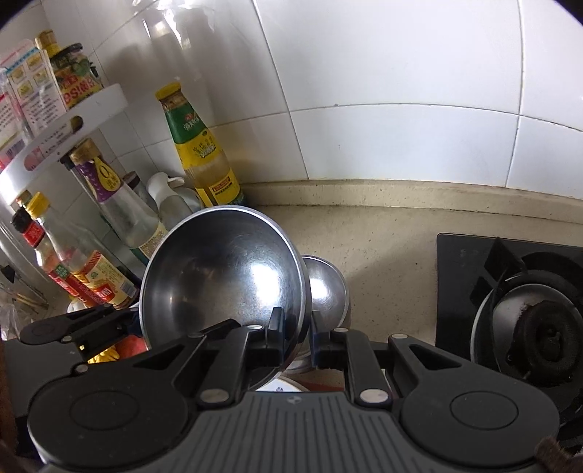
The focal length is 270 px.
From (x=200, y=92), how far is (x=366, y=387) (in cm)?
44.2

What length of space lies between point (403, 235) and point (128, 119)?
0.550 m

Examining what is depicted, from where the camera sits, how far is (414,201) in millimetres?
397

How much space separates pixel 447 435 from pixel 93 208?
2.182 feet

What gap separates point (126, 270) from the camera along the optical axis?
34.8 cm

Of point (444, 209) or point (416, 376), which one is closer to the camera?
point (416, 376)

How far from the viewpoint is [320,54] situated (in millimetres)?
275

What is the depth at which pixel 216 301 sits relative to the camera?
0.167 m

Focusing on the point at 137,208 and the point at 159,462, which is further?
the point at 137,208

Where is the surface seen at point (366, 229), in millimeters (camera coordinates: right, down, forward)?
(109, -32, 403)

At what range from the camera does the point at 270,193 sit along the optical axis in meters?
0.473

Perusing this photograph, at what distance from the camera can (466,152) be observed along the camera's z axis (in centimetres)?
31.4

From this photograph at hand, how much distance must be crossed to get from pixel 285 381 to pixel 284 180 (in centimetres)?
33.1

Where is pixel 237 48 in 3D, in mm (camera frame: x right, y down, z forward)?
(-77, -274, 288)

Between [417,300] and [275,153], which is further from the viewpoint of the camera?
[275,153]

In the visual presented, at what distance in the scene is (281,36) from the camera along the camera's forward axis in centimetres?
26.3

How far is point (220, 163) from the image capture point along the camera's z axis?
39.2 centimetres

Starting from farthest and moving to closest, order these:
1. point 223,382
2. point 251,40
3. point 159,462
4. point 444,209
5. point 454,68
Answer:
point 444,209 > point 251,40 > point 454,68 > point 223,382 > point 159,462

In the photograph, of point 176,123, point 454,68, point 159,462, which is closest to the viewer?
point 159,462

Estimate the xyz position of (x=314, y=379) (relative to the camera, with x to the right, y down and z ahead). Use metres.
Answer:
(0.022, 0.144, 0.278)

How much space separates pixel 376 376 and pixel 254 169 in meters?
0.442

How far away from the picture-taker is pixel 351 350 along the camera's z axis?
0.079 meters

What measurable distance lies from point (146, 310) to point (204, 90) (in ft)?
1.162
